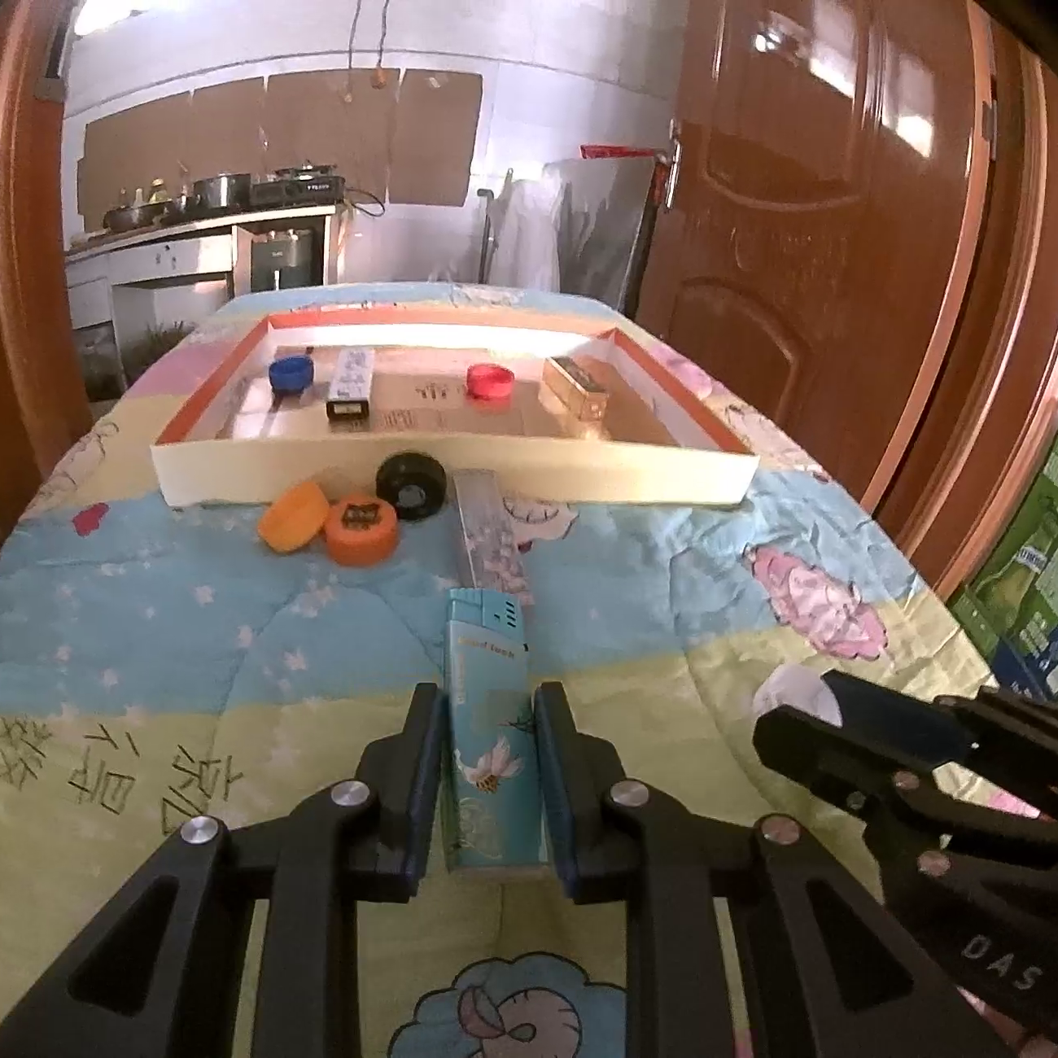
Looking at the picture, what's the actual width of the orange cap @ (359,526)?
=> It's about 2.8 cm across.
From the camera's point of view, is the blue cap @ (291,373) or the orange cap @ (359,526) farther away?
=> The farther one is the blue cap.
